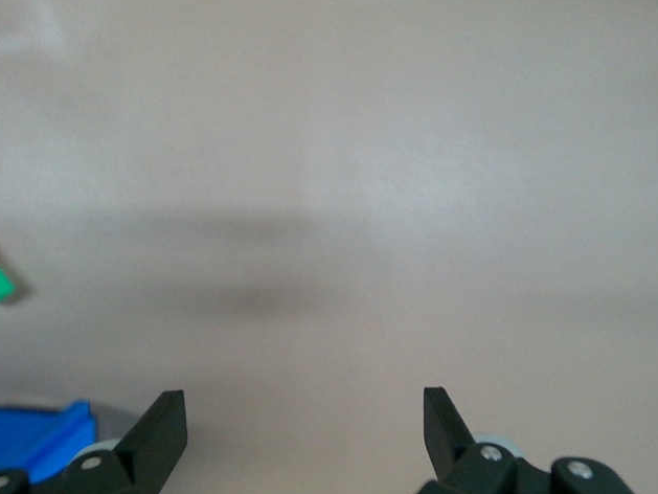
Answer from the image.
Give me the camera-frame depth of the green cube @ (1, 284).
~482 mm.
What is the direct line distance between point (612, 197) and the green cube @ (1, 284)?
~727 mm.
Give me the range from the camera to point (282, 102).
~461 mm.
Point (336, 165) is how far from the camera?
~468 mm.
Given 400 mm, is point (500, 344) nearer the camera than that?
No.
